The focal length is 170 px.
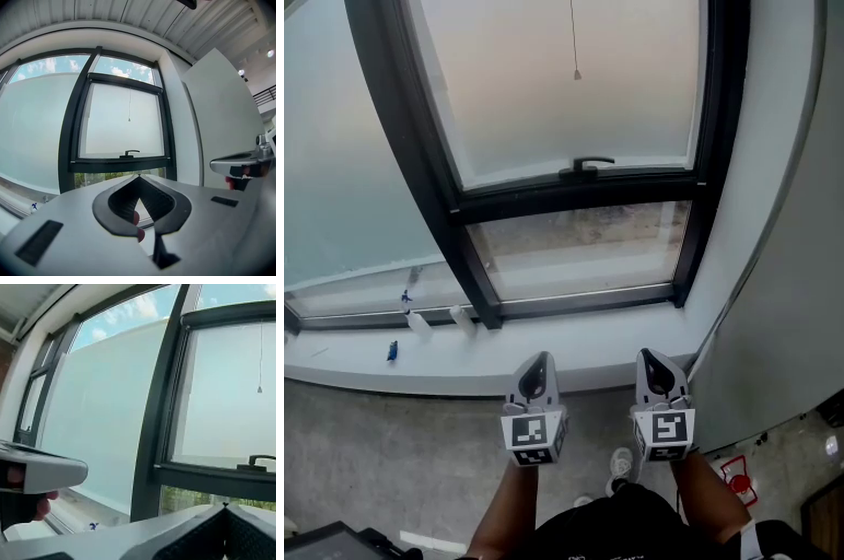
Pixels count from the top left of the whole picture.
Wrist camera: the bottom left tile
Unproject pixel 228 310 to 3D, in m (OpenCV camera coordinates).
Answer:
(0.401, -0.580, 0.702)

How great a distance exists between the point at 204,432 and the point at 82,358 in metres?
1.483

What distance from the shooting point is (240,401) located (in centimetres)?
65.9

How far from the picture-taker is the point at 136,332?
4.236ft

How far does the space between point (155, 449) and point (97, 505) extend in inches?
27.99

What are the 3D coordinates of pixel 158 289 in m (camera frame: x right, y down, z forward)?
(0.077, -1.164, 1.373)

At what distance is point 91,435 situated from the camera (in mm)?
1329

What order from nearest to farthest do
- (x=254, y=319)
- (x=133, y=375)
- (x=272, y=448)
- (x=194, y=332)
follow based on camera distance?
(x=272, y=448) < (x=254, y=319) < (x=194, y=332) < (x=133, y=375)

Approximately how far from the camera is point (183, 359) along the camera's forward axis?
874 millimetres

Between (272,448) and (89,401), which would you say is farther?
(89,401)

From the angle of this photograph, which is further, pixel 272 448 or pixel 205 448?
pixel 205 448

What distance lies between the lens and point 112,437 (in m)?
1.160

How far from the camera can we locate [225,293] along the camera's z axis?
89.6cm

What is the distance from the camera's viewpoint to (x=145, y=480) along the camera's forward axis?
2.554 feet

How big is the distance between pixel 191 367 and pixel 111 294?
1495 mm

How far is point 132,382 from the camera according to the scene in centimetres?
114.4

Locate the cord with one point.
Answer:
(260, 359)

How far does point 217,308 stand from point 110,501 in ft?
4.106
